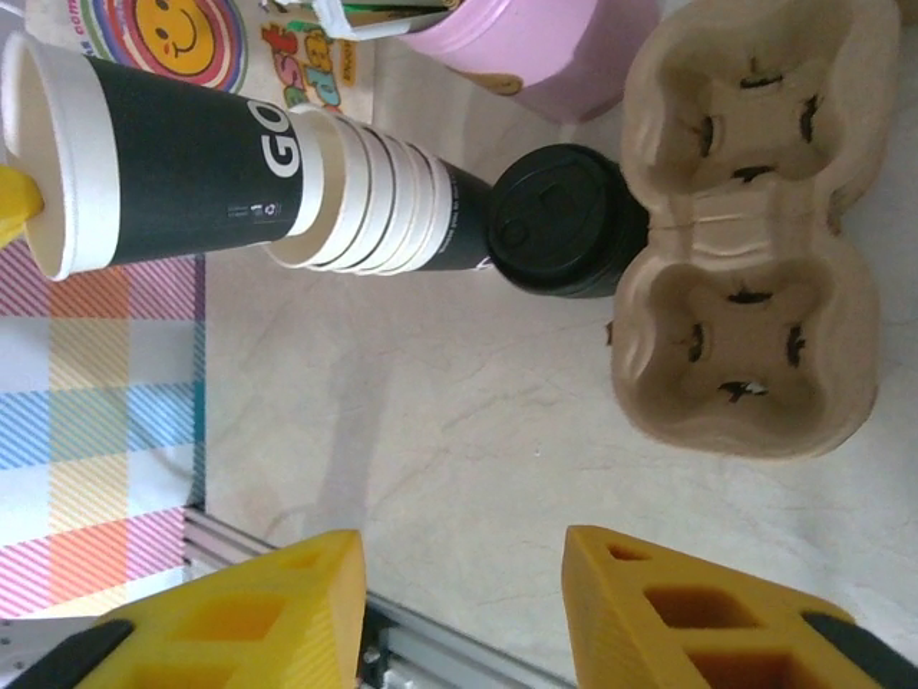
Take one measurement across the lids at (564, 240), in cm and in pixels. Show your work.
Physical size: about 8.6 cm
Opposite edges: (560, 296), (573, 143)
Size in pixels = sqrt((573 - 560)^2 + (296 - 143)^2) = 154 px
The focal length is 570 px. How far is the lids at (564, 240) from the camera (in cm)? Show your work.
Distance from the camera = focal length * physical size / size in pixels = 570 * 8.6 / 154 = 31.8 cm
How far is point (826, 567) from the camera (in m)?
0.302
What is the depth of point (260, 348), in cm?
66.1
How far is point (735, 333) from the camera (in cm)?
29.0
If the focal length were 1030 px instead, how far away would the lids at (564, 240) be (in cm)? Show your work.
Distance from the camera = focal length * physical size / size in pixels = 1030 * 8.6 / 154 = 57.5 cm
